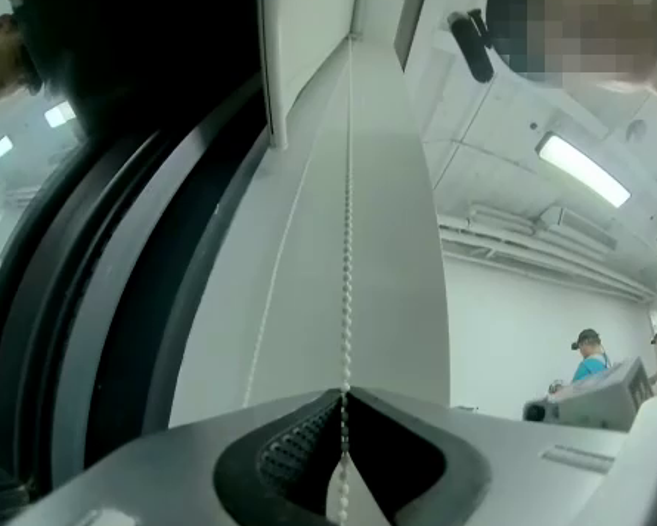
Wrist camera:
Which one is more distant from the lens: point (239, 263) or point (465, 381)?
Point (465, 381)

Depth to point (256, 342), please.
Around 17.0 cm

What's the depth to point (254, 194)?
Around 24.8 cm

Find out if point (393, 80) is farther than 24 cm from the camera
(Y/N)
Y

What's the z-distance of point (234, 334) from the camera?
Around 17.2 cm

